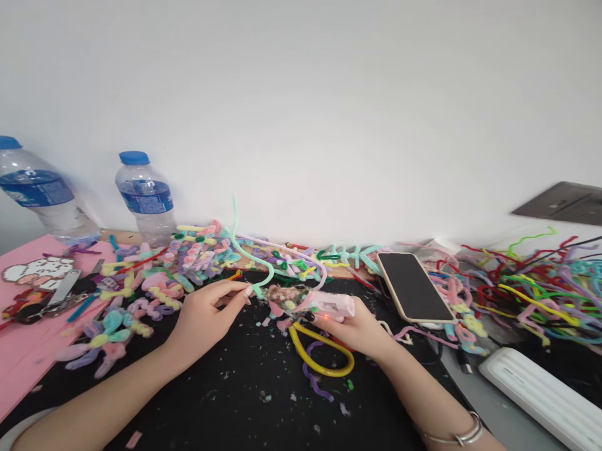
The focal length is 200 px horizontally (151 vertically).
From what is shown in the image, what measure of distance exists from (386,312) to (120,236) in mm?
541

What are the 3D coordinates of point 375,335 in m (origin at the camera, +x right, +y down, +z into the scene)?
(0.087, 0.176, 0.247)

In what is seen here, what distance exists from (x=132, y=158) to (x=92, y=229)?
22.7 cm

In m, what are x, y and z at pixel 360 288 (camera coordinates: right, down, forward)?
(0.111, 0.162, 0.394)

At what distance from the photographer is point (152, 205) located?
0.902 ft

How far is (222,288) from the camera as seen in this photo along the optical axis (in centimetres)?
23.8

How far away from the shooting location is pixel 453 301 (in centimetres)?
37.3

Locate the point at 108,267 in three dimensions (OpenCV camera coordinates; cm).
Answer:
(-31.2, 9.0, 28.8)

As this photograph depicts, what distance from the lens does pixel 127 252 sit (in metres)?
0.320

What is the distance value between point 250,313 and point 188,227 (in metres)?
0.216

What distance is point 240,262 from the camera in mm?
377

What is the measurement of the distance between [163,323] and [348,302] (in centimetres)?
25.3

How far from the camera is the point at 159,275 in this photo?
28.8 centimetres

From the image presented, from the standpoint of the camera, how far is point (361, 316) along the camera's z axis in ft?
0.843

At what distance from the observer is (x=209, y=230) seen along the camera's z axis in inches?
13.04

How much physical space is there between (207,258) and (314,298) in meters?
0.193

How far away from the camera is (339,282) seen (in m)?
0.399
